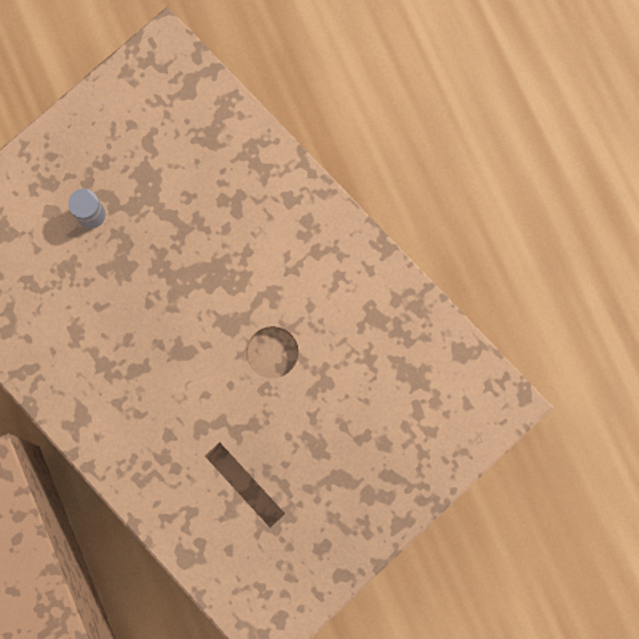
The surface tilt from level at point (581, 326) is 0°.
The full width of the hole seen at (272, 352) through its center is 1 cm.
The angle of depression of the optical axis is 80°.
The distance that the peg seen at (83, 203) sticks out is 1 cm.
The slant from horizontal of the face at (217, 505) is 0°.
